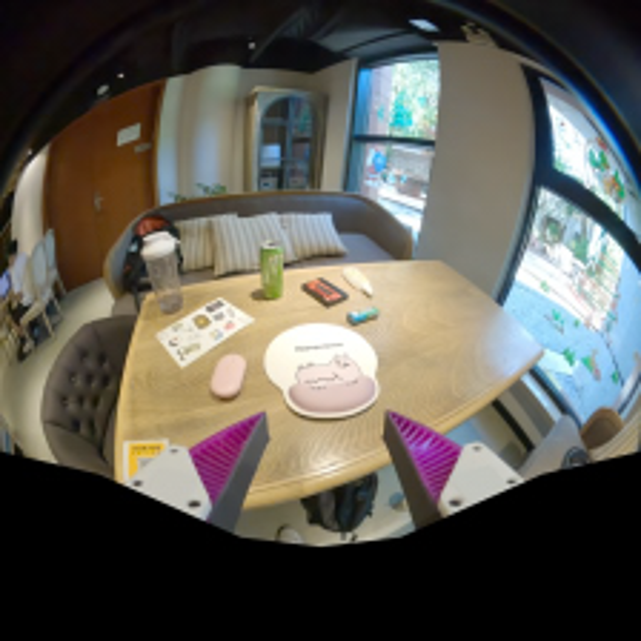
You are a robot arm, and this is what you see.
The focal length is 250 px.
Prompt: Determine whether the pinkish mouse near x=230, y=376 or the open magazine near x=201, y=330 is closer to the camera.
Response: I'd say the pinkish mouse.

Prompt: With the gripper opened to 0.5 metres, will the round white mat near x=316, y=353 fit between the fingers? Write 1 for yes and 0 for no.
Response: 1

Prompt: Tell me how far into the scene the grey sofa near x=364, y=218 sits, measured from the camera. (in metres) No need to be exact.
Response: That's 1.74 metres.

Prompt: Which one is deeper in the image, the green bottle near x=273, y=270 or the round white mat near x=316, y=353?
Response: The green bottle is farther.

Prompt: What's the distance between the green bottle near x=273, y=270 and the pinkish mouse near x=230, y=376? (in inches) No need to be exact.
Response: 12 inches

